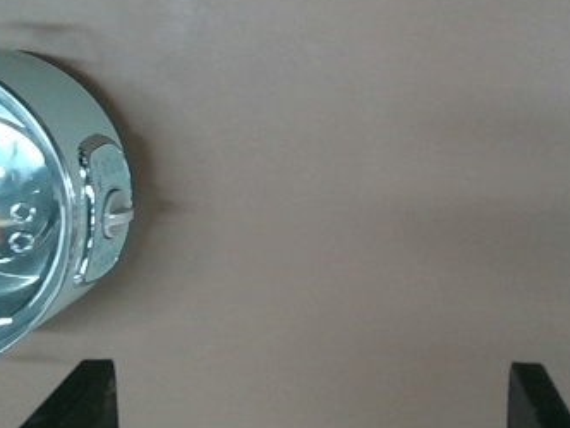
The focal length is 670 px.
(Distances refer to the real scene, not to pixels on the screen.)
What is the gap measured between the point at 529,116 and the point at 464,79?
7.0cm

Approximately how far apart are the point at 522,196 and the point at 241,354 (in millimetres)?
310

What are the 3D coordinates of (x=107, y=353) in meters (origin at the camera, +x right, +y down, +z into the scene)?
(-0.170, 0.133, 0.683)

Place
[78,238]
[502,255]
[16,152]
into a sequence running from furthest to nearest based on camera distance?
[502,255] > [16,152] > [78,238]

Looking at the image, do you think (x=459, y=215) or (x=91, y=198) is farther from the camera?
(x=459, y=215)

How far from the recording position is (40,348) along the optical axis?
68.9 cm

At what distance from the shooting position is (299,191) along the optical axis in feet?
2.06

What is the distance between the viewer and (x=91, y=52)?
62.1 centimetres

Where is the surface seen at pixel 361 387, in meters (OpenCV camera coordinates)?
(0.076, 0.168, 0.662)

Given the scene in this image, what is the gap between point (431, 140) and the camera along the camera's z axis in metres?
0.60

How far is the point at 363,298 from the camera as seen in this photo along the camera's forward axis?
0.64 metres

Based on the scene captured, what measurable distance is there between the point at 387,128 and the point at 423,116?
3.5 centimetres

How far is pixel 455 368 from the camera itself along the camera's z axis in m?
0.65

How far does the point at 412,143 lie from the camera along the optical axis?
607 mm

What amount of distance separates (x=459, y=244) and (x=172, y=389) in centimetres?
31.3

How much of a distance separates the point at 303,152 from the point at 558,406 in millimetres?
504

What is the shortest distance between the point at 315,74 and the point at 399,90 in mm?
79

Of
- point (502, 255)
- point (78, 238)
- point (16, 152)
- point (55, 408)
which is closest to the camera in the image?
point (55, 408)

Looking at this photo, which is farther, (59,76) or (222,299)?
(222,299)

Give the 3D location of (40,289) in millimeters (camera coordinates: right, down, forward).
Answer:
(-191, 58, 555)

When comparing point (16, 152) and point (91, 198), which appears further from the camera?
point (16, 152)

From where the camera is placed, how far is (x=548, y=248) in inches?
24.17

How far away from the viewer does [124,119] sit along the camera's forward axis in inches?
24.85
